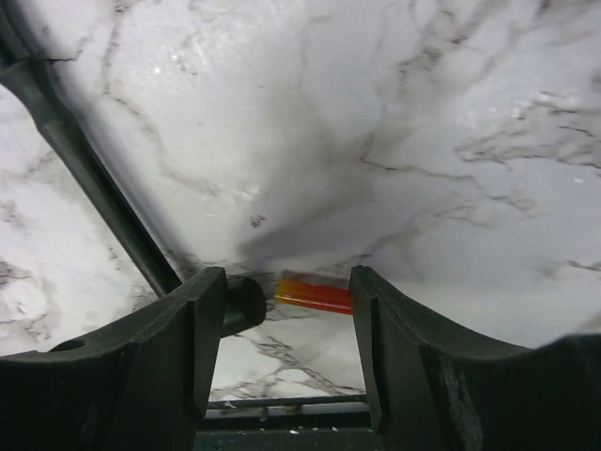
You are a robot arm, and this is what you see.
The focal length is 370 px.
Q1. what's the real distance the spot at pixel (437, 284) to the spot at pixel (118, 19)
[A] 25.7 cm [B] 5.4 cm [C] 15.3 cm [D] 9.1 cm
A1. C

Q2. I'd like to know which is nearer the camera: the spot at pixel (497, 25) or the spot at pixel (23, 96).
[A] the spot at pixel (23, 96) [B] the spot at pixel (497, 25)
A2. B

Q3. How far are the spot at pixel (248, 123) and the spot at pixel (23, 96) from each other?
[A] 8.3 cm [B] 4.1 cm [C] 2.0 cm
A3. A

